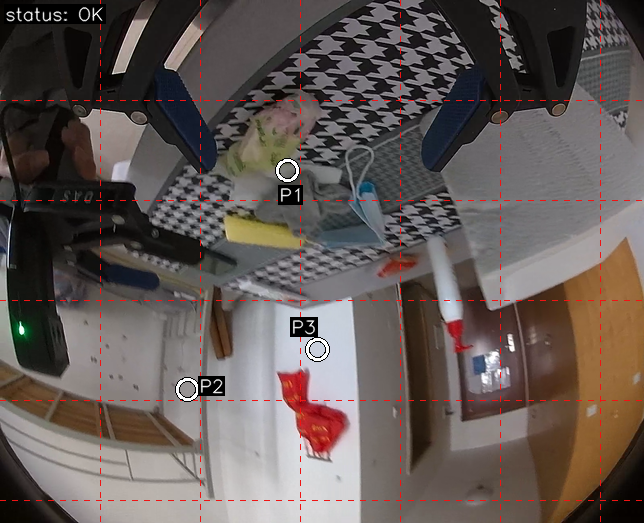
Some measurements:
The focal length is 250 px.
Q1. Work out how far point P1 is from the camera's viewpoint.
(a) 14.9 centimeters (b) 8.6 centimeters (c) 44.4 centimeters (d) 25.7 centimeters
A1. (d)

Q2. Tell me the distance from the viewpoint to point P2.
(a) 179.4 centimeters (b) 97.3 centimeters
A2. (a)

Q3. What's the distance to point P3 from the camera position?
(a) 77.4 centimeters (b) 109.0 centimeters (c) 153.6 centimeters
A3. (c)

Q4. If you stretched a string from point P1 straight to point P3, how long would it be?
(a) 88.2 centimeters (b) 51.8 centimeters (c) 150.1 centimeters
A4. (c)

